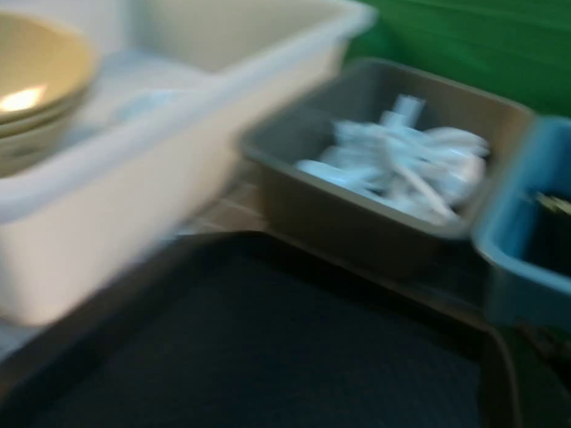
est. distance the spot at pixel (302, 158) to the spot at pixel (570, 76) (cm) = 30
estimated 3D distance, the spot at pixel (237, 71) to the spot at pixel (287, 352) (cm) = 22
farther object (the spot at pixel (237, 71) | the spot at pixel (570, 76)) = spot at pixel (570, 76)
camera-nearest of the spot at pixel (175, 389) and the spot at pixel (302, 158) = spot at pixel (175, 389)
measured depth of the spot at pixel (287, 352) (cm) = 41
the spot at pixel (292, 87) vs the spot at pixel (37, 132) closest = spot at pixel (37, 132)
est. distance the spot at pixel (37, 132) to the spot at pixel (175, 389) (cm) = 23
